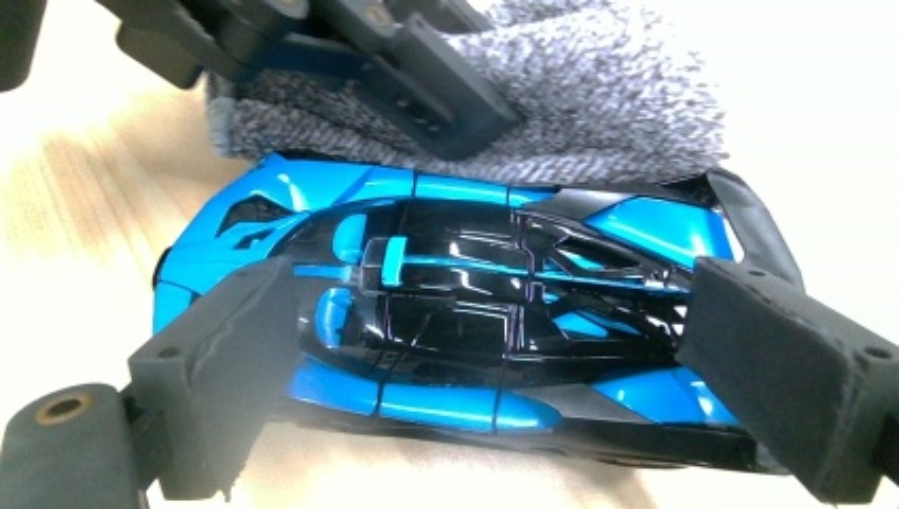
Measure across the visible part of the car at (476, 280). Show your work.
True size ≈ 6.1 cm
Edges: (467, 442), (482, 182)
Size in the image = √((482 − 467)² + (442 − 182)²) = 260 px
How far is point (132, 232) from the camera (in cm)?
13.7
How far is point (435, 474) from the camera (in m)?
0.110
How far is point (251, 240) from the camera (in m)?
0.114
